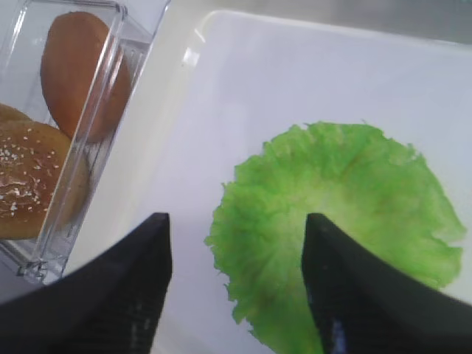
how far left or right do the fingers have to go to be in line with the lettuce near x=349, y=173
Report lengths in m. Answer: In the left-right direction, the lettuce near x=349, y=173 is displaced from the claw by 0.054m right.
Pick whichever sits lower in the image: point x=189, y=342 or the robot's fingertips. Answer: In the image, point x=189, y=342 appears lower than the robot's fingertips.
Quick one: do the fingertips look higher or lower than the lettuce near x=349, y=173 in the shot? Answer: In the shot, the fingertips appear lower than the lettuce near x=349, y=173.
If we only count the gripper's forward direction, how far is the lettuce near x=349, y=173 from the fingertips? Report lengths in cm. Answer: Along where the gripper points, the separation between its tips and the lettuce near x=349, y=173 is 5.3cm.
